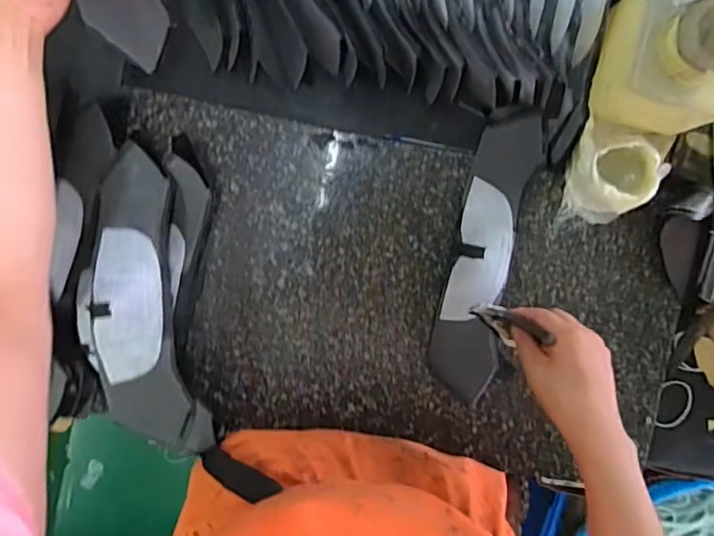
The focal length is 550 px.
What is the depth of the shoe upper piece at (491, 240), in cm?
59.7
